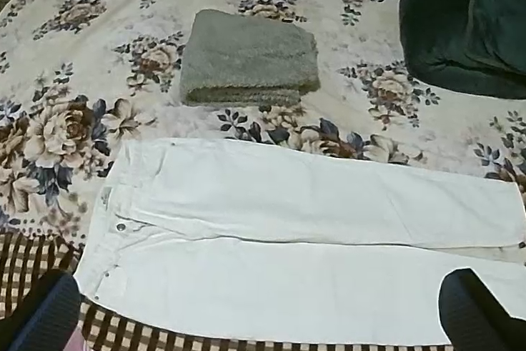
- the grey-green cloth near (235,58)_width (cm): 30.2
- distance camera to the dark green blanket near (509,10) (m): 0.904
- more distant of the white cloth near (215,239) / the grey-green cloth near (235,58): grey-green cloth
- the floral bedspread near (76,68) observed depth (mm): 1061
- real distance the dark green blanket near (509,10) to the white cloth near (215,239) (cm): 85.4
